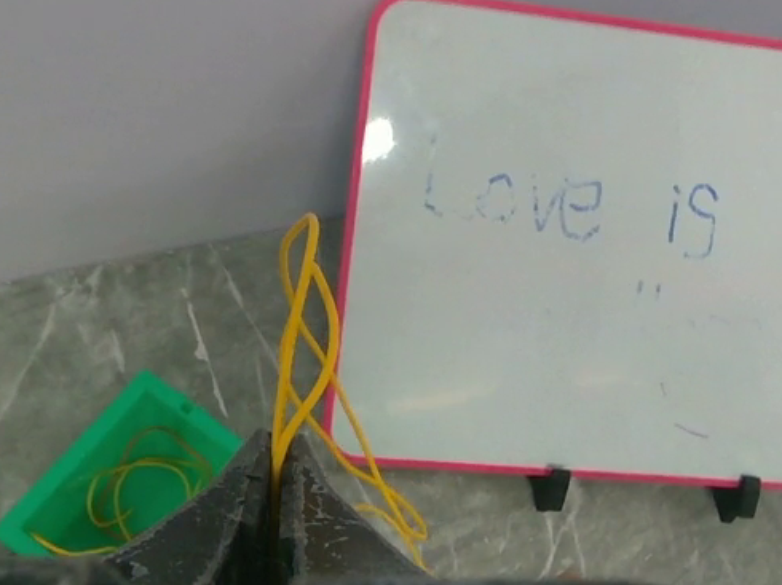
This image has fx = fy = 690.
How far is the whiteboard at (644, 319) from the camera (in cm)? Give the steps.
Physical size ≈ 29.7 cm
Edges: (622, 478), (685, 29)
Apparent size = √((685 − 622)² + (478 − 29)²) = 453 px
Distance = focal length × physical size / apparent size = 690 × 29.7 / 453 = 45.2 cm
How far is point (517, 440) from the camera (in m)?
0.48
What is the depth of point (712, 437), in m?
0.49
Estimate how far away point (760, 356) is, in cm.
47.9
